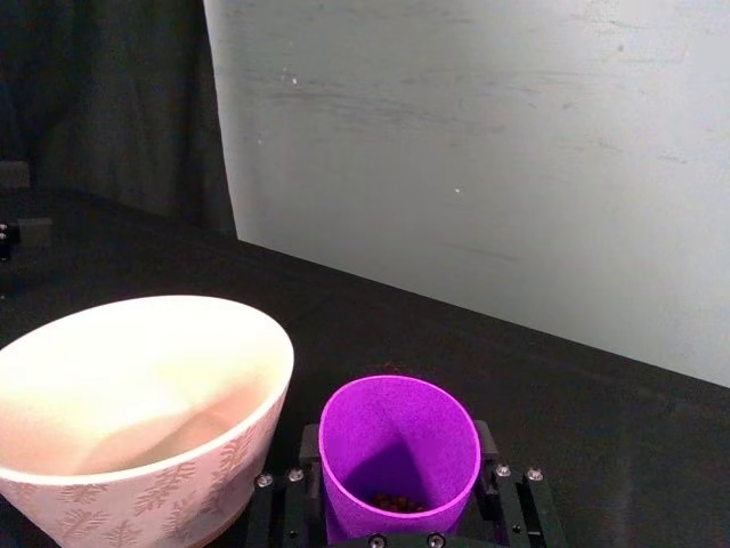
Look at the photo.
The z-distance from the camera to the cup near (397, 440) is 0.17 metres.
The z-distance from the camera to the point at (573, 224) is 0.63 metres.
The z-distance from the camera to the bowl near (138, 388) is 0.25 metres.
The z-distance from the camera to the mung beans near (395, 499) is 0.17 metres.
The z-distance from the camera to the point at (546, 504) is 0.13 metres.
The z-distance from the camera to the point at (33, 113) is 0.70 metres.
